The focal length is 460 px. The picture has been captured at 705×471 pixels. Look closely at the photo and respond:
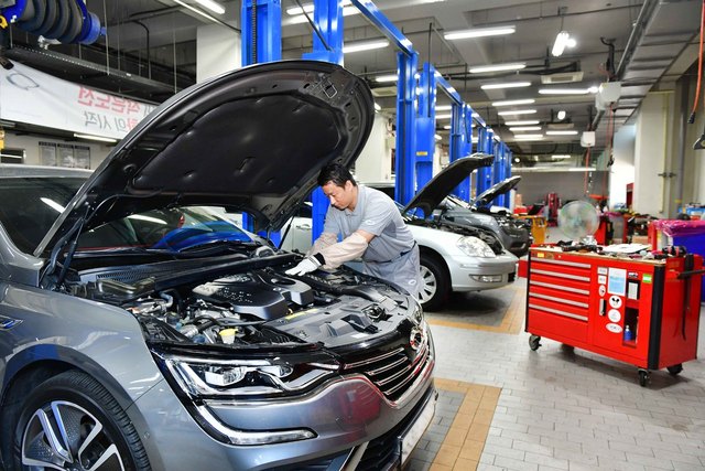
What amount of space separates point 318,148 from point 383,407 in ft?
5.13

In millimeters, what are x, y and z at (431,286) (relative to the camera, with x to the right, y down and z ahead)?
(898, 578, 5293)

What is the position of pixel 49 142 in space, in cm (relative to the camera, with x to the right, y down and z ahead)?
(-793, -242, 1212)

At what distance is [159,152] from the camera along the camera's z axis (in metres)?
1.83

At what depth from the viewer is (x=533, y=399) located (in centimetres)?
308

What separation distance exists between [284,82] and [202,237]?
3.89ft

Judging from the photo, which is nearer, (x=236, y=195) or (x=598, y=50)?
(x=236, y=195)

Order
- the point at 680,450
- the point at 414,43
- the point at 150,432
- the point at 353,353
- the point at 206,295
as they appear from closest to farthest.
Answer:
the point at 150,432, the point at 353,353, the point at 206,295, the point at 680,450, the point at 414,43

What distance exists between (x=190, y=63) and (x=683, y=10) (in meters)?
11.0

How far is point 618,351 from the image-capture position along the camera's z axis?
3436mm

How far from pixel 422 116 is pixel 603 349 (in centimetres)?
482

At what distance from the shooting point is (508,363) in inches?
148

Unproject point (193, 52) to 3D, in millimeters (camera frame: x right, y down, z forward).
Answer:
(-4050, -4652, 11805)

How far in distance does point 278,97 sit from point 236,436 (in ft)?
4.47

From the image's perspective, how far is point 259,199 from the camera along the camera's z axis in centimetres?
283

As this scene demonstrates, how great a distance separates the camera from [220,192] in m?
2.50

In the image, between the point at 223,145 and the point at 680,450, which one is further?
the point at 680,450

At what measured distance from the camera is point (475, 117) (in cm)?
1311

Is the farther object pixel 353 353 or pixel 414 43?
pixel 414 43

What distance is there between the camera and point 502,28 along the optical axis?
7801 millimetres

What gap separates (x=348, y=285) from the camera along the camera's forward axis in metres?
2.54

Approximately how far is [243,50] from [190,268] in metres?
2.04

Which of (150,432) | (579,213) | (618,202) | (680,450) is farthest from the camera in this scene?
(618,202)
